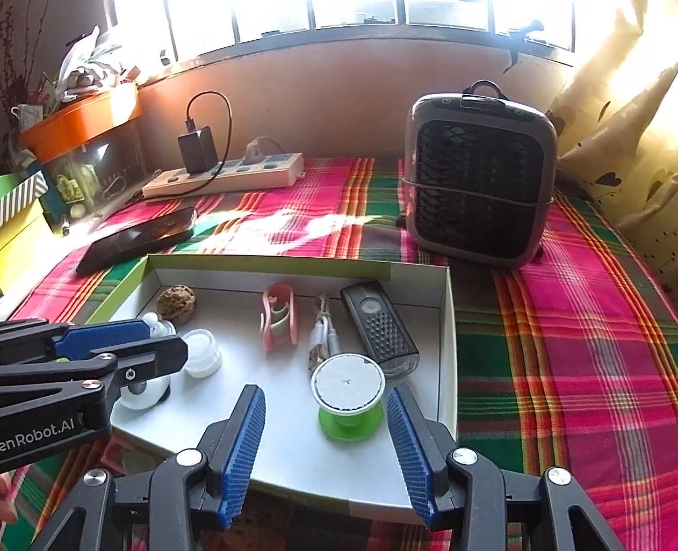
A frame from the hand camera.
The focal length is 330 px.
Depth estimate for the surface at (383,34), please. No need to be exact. 0.40 metres
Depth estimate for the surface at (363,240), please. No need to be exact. 0.30 metres
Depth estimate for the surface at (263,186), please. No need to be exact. 0.42 metres
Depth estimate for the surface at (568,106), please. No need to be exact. 0.33 metres
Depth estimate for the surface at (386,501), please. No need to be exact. 0.12 metres
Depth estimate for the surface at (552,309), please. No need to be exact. 0.21 metres
